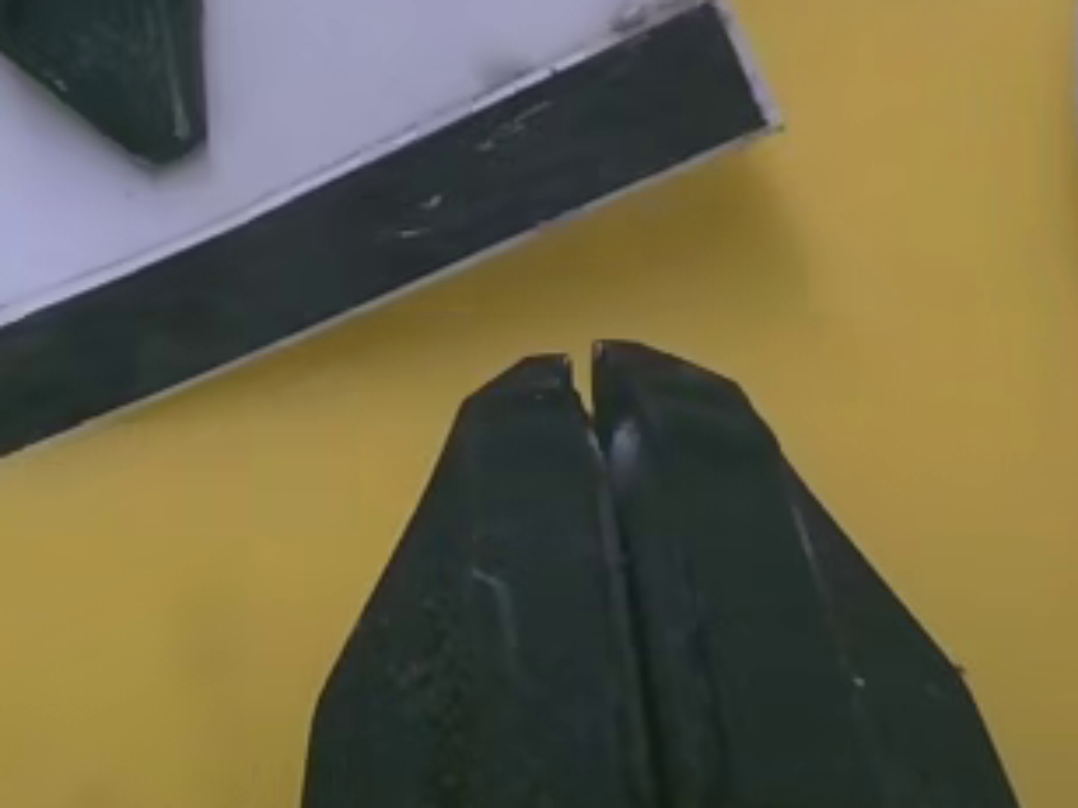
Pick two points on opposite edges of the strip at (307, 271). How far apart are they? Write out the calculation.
Physical size ≈ 1.0 cm
Endpoints: (279, 207), (328, 319)
Apparent size = √((328 − 279)² + (319 − 207)²) = 122 px
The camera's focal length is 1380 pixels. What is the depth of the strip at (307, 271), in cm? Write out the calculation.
Depth = focal length × physical size / apparent size = 1380 × 1.0 / 122 = 11.3 cm
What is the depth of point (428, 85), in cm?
11.2
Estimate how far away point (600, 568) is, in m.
0.07
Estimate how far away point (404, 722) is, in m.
0.06
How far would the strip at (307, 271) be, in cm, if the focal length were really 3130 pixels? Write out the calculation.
Depth = focal length × physical size / apparent size = 3130 × 1.0 / 122 = 25.7 cm
